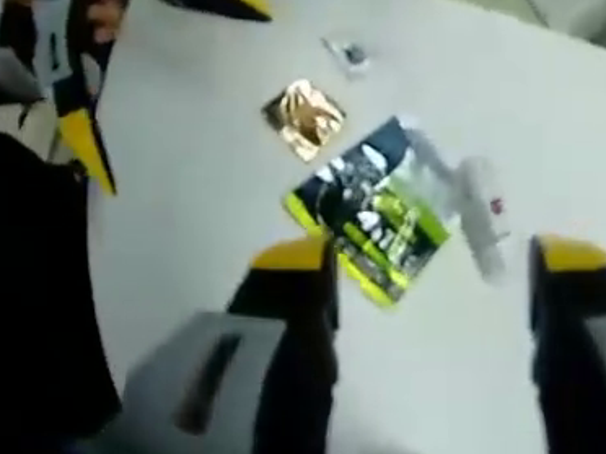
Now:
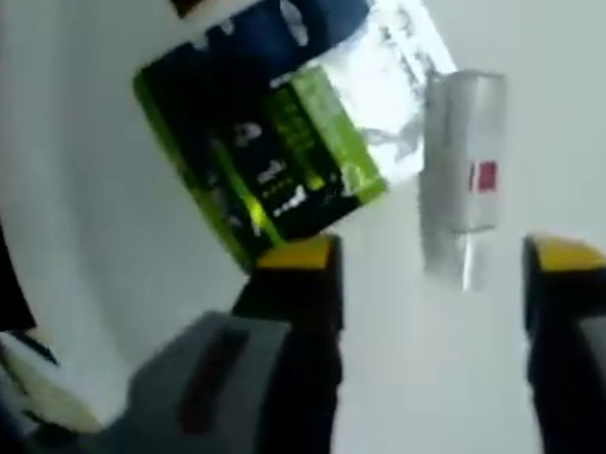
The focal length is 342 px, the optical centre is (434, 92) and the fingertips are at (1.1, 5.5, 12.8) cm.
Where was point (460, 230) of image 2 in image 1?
[495, 238]
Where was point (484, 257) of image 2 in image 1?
[509, 257]
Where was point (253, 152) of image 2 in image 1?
[374, 229]
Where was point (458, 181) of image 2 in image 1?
[482, 214]
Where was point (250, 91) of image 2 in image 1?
[363, 195]
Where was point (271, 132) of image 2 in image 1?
[382, 216]
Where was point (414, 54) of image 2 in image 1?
[437, 164]
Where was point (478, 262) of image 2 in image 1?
[508, 260]
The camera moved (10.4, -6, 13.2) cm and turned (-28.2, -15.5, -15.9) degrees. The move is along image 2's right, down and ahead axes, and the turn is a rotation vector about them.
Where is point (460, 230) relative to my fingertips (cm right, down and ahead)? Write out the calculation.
Match in image 1: (495, 238)
Lens distortion: too large to triangulate
Estimated depth ≈ 16.4 cm
Right of the camera ≈ 1.3 cm
Down from the camera ≈ 7.1 cm
From the fingertips = (right, down, depth) - fingertips = (1.3, 7.1, 16.4) - (1.1, 5.5, 12.8) = (0.2, 1.6, 3.6) cm
Between the fingers? no
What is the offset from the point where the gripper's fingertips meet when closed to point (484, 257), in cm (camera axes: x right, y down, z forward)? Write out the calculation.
Match in image 1: (509, 257)
Lens distortion: too large to triangulate
Estimated depth ≈ 17.1 cm
Right of the camera ≈ 2.7 cm
Down from the camera ≈ 9.1 cm
From the fingertips = (right, down, depth) - fingertips = (2.7, 9.1, 17.1) - (1.1, 5.5, 12.8) = (1.6, 3.6, 4.3) cm
Between the fingers? no
